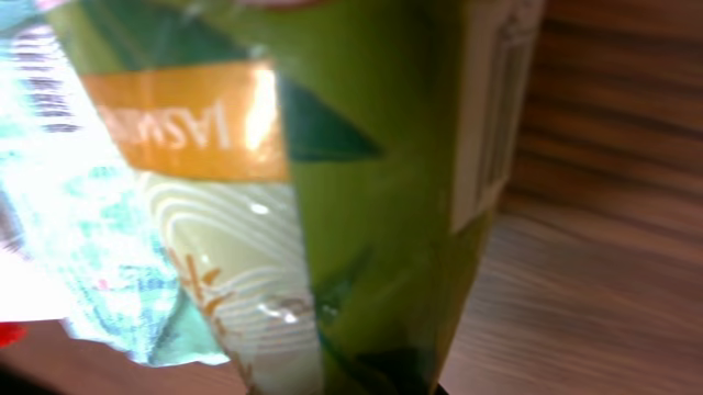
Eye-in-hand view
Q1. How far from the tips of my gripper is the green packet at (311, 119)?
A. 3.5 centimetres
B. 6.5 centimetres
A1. B

